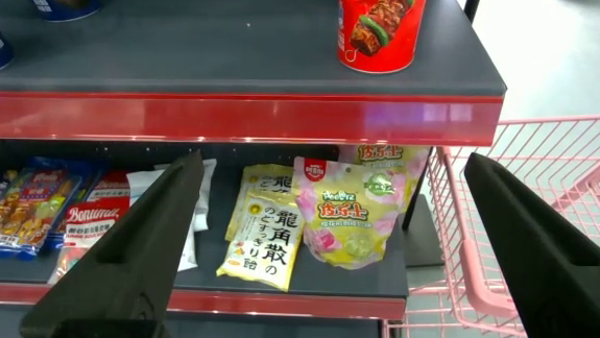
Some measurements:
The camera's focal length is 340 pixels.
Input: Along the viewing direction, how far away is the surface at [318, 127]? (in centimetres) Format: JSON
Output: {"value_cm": 27.5}
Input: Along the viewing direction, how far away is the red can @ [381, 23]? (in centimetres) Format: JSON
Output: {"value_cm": 24.7}
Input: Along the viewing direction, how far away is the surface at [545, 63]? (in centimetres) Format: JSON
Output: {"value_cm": 193.1}
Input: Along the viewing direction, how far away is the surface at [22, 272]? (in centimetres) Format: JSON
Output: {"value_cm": 62.5}
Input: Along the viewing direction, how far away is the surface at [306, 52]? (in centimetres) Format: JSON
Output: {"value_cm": 30.5}
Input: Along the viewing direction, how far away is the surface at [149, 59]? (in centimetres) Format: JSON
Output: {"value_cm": 30.6}
